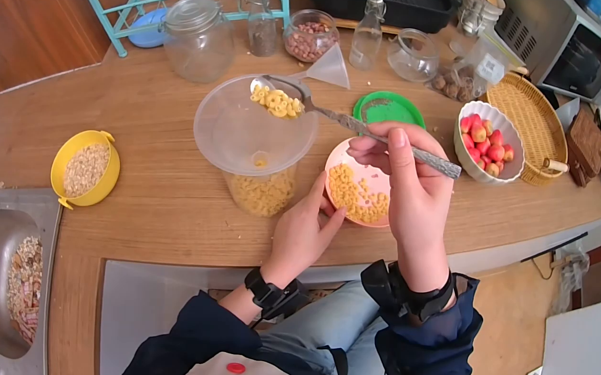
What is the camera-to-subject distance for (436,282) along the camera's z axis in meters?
0.24

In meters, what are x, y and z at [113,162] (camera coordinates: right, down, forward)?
(-0.287, -0.038, 0.387)

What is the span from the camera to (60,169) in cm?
36.7

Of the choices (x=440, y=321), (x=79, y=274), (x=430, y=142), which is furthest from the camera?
(x=79, y=274)

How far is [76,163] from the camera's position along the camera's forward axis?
1.283 ft

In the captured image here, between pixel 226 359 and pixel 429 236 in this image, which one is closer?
pixel 429 236

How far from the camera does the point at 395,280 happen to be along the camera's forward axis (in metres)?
0.28

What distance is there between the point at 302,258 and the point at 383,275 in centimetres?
11.8

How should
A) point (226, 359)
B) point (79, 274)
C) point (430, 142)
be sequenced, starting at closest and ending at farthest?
point (430, 142) → point (226, 359) → point (79, 274)

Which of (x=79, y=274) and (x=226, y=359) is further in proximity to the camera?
(x=79, y=274)

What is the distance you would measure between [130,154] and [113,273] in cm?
25.6

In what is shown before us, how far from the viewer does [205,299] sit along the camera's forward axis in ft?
1.21

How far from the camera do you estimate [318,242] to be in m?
0.37

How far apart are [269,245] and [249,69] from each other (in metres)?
0.34

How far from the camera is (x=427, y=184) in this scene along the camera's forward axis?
0.21m

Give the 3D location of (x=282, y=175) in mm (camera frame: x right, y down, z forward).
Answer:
(-25, -17, 408)

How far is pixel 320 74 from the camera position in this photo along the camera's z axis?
51.1 cm

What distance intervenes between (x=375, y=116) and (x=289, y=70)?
0.608 feet

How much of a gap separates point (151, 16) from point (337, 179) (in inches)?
20.23

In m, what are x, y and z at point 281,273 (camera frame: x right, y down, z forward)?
(-0.022, 0.107, 0.352)

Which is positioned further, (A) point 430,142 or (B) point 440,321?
(B) point 440,321

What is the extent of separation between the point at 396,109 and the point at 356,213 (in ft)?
0.72

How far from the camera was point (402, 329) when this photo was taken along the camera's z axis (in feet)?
0.87
